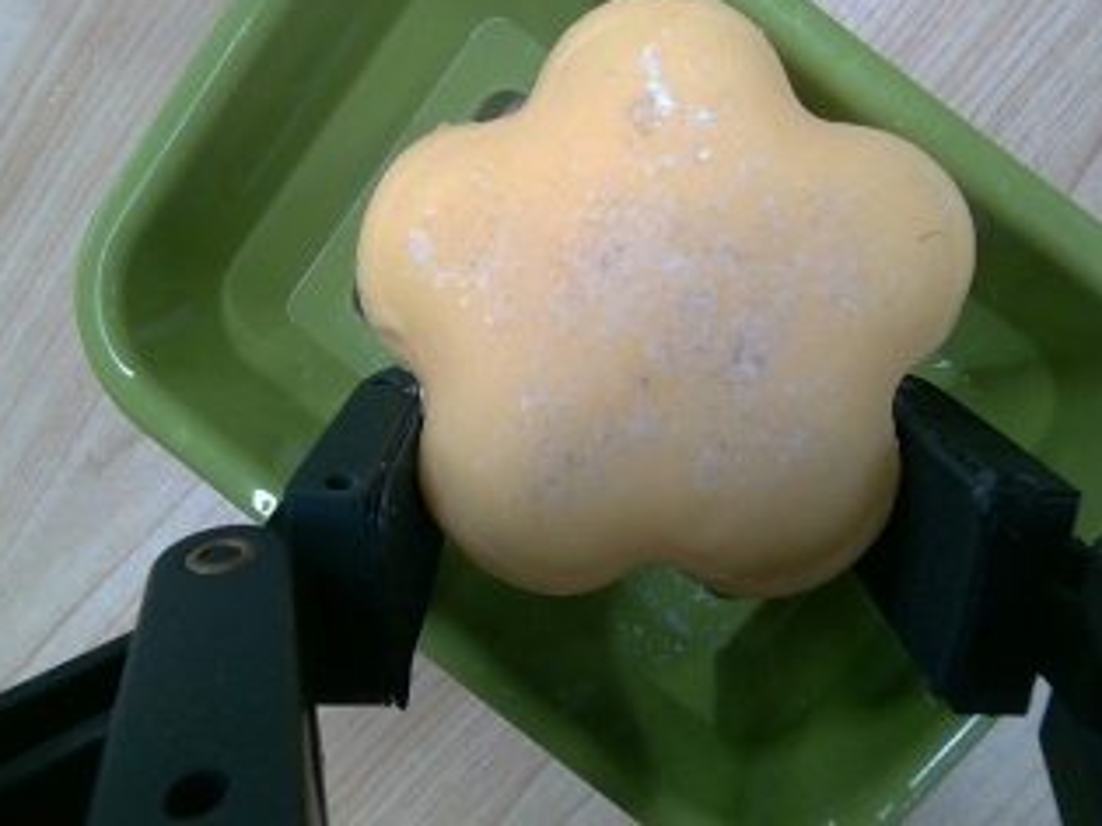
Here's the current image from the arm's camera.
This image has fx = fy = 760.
> Between the green soap dish seen at (x=736, y=712) and the orange flower-shaped soap seen at (x=662, y=257), what's closest to the camera?
A) the orange flower-shaped soap
B) the green soap dish
A
> gripper aperture needed for the orange flower-shaped soap seen at (x=662, y=257)?
A) 3.8 centimetres
B) 9.1 centimetres
C) 5.9 centimetres
D) 2.4 centimetres
C
> how far the orange flower-shaped soap seen at (x=662, y=257) from the green soap dish seen at (x=736, y=712)
A) 4.7 centimetres
B) 12.2 centimetres
C) 7.6 centimetres
C
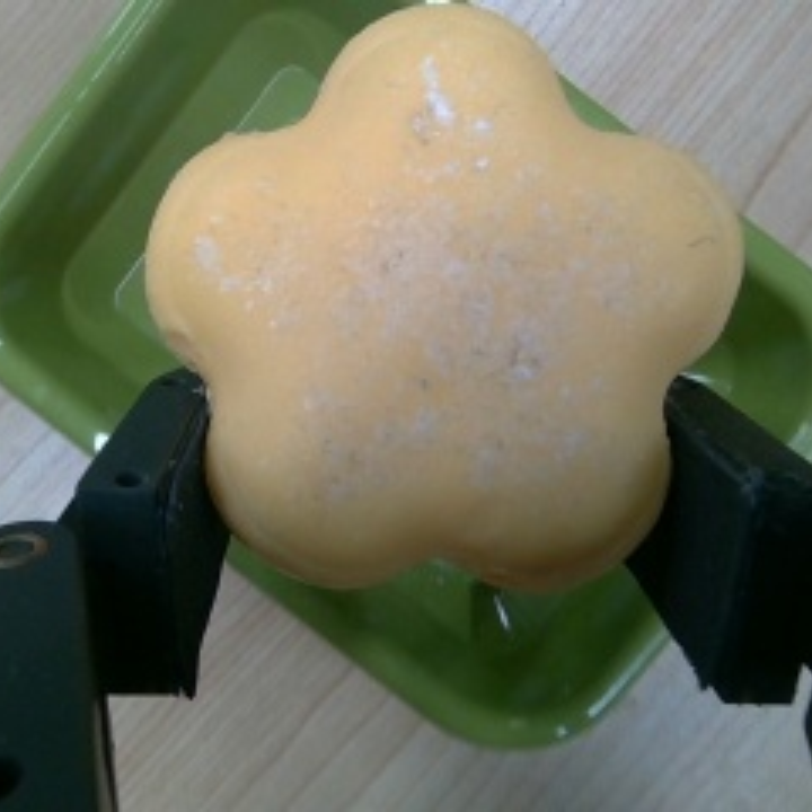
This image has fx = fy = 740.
> Between the green soap dish seen at (x=512, y=668) and the orange flower-shaped soap seen at (x=448, y=262), what's closest to the camera?
A) the orange flower-shaped soap
B) the green soap dish
A
> how far the green soap dish seen at (x=512, y=668) from the orange flower-shaped soap seen at (x=448, y=262)
A) 4.8 centimetres
B) 8.6 centimetres
B
